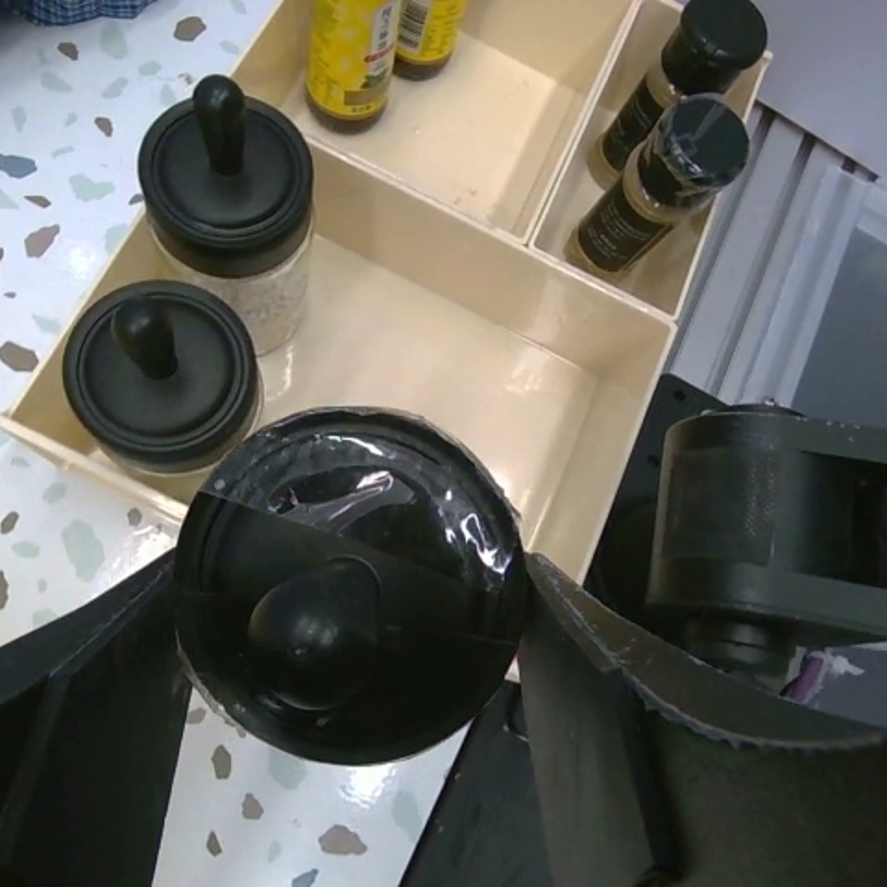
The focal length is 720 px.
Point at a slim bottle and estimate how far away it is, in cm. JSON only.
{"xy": [692, 156], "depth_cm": 29.2}
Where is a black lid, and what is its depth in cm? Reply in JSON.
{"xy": [224, 157], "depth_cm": 23.9}
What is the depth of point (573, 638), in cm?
9.9
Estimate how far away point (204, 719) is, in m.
0.313
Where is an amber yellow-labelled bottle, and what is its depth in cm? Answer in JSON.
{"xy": [352, 54], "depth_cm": 33.6}
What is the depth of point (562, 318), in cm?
34.7
